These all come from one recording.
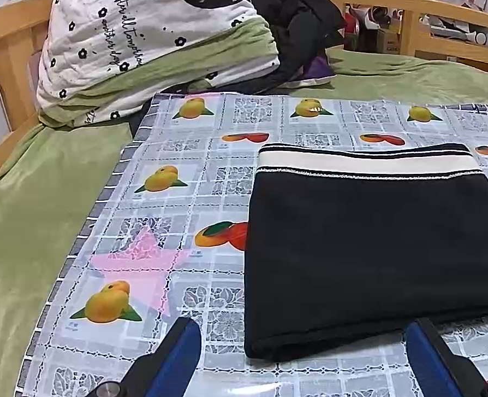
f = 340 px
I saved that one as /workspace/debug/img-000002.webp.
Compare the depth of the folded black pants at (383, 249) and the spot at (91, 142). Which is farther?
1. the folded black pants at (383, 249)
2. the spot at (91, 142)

2.

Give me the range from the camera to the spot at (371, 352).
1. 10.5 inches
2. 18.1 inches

1.

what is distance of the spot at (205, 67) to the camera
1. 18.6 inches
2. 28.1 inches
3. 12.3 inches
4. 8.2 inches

2.

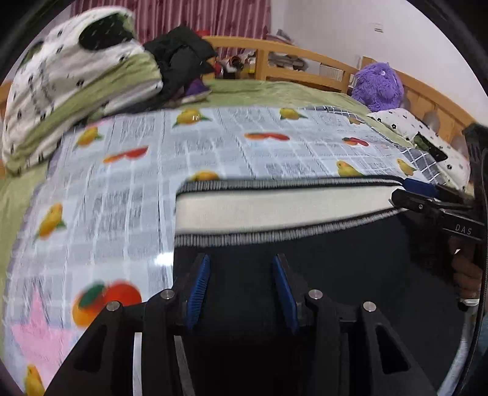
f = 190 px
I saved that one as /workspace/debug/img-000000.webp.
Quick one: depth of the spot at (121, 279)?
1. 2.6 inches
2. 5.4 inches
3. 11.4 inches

2.

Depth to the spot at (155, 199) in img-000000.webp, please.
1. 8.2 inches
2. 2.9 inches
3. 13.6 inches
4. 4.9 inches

1.

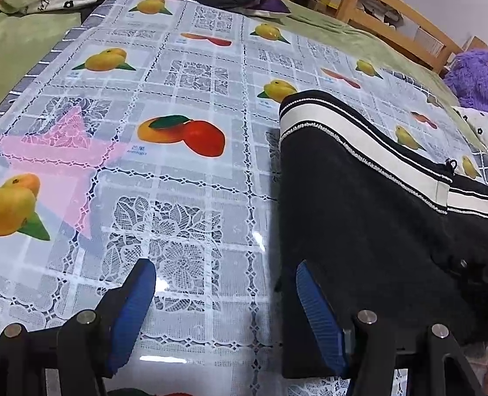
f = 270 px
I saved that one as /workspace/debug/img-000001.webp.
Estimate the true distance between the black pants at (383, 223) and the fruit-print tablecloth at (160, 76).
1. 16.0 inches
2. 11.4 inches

2.

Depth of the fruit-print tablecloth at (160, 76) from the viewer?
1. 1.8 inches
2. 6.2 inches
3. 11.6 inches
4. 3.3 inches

3.

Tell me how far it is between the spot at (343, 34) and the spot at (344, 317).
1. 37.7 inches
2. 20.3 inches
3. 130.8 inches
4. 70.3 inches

1.

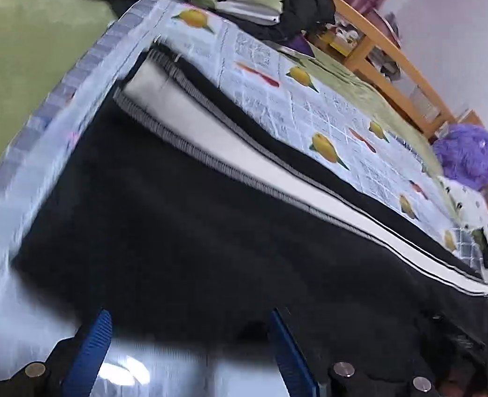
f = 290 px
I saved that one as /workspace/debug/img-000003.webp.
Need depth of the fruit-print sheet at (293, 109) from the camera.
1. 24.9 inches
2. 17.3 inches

2.

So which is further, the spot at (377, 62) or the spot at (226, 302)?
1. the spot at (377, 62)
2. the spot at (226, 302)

1.

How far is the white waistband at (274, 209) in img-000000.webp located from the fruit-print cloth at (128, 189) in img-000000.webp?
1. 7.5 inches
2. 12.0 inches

1.

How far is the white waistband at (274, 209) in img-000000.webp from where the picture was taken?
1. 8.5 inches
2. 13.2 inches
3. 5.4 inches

3.

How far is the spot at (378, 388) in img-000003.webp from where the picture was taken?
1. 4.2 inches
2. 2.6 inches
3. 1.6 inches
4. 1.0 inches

2.

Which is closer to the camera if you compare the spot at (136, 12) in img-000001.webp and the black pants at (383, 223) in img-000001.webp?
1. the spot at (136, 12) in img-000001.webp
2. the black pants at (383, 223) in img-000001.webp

2.

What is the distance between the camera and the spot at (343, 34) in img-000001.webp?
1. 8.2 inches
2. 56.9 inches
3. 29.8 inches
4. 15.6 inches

3.

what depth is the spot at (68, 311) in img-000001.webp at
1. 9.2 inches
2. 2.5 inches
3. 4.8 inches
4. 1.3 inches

3.

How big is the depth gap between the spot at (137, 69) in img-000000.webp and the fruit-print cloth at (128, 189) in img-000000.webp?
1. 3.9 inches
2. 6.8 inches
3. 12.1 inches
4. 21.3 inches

1.

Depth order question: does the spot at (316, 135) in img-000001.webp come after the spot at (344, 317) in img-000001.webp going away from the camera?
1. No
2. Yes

2.

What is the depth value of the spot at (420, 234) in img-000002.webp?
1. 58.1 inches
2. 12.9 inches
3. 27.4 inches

2.

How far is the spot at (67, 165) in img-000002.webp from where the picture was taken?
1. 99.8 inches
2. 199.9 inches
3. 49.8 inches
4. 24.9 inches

4.

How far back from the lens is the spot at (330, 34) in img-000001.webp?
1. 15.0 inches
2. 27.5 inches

2.

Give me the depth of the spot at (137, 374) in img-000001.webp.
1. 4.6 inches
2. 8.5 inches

1.

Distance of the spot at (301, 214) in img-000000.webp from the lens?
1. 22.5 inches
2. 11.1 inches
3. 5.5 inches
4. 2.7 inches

3.

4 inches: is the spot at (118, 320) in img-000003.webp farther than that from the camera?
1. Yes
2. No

1.

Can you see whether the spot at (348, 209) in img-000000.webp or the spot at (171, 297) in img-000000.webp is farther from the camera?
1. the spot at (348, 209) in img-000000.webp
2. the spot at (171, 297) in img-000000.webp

1.

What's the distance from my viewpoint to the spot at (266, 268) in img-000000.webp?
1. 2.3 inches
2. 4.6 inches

2.

